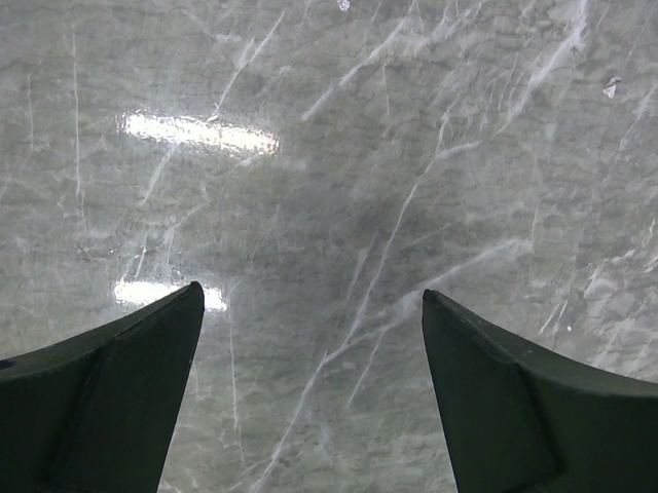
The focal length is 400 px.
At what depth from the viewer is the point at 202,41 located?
0.216 m

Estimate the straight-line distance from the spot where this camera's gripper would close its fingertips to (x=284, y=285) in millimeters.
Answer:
98

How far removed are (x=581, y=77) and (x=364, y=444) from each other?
0.276 meters

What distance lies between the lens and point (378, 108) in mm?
235

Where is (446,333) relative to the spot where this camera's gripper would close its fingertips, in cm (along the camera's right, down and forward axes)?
(4.1, 0.7, -3.1)

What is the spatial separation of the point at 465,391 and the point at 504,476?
0.023 m

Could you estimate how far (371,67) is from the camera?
231 mm

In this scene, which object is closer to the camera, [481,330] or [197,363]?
[481,330]

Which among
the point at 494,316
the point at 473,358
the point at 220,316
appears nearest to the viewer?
the point at 473,358

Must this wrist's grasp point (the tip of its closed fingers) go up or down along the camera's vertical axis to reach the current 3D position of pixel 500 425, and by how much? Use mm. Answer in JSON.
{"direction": "down", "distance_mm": 19}

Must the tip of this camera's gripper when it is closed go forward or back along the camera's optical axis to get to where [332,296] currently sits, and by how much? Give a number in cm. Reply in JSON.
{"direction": "forward", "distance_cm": 10.2}

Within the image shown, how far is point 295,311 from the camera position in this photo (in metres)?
0.249

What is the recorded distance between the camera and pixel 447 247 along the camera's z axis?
0.256 meters

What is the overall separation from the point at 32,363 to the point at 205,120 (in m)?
0.174

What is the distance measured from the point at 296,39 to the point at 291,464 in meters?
0.265

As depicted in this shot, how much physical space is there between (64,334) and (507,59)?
0.310 metres

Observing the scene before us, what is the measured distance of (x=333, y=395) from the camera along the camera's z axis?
0.862 ft

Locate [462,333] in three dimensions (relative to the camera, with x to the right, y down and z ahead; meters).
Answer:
(0.035, 0.022, 0.104)

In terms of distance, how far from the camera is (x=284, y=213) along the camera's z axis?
23.8cm

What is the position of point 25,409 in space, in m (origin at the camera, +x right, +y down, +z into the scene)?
(-0.048, 0.025, 0.063)

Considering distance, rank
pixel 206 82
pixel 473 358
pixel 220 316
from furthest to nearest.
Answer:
pixel 220 316, pixel 206 82, pixel 473 358

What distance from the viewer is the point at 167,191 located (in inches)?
8.94

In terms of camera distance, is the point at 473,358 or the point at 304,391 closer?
the point at 473,358

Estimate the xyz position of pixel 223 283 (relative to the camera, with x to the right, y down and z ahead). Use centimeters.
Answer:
(-6.2, 2.1, 24.0)

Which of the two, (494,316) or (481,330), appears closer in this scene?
(481,330)

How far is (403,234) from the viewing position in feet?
0.821

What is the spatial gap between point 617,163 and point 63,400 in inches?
12.47
